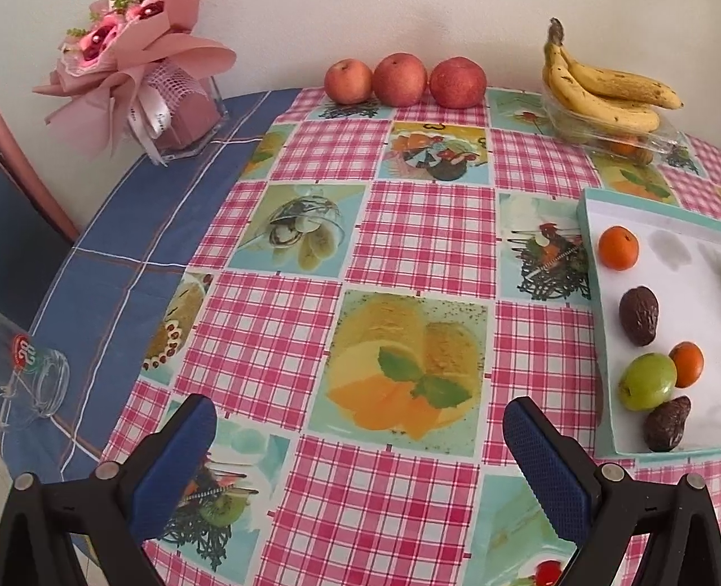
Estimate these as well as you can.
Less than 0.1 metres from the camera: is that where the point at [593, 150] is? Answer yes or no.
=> No
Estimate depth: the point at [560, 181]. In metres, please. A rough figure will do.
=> 0.30 metres
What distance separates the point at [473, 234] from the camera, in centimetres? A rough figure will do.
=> 29 centimetres
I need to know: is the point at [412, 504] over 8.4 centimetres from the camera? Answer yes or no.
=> Yes
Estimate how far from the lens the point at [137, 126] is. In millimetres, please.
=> 354 millimetres
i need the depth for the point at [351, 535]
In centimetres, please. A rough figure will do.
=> 18 centimetres
